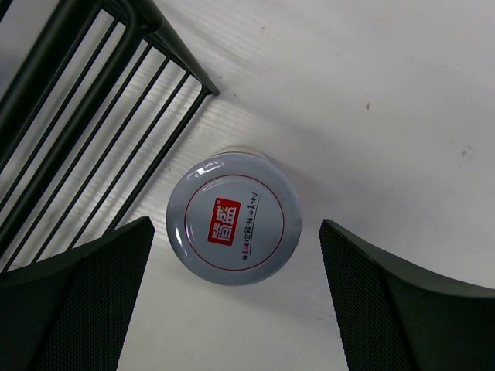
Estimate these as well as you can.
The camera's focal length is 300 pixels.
Left/right offset of the silver lid with respect to the end effector? Answer in a sentence.
It's 0.1 cm to the right.
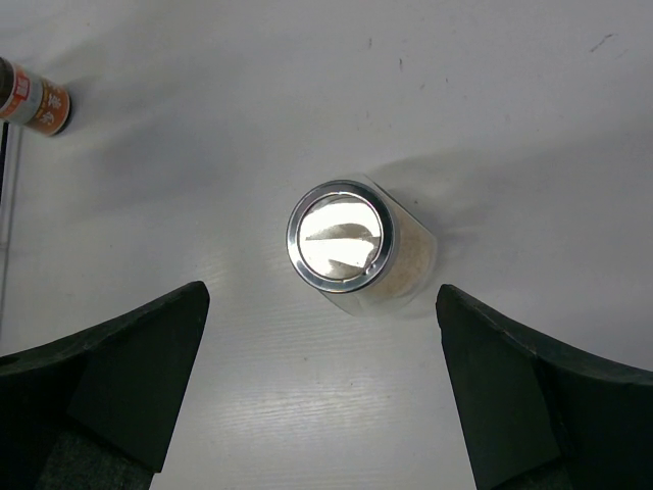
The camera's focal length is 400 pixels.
Left/right offset of the silver-lidded jar with respect to the end effector? Answer in a sentence.
It's 1.9 cm to the right.
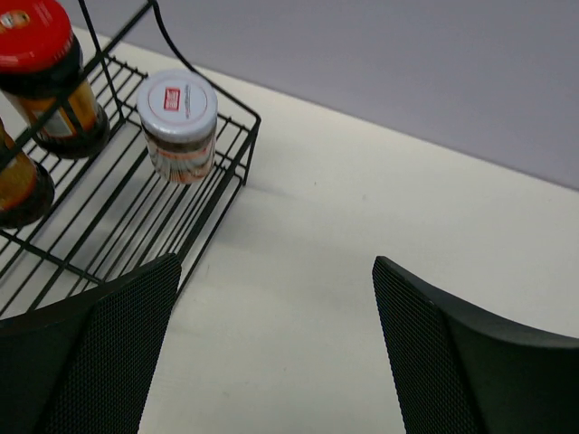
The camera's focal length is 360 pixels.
Left/right offset of the silver-lidded jar at pixel (177, 99) with respect to the end effector? Answer in a sentence.
It's 8.2 cm to the left.
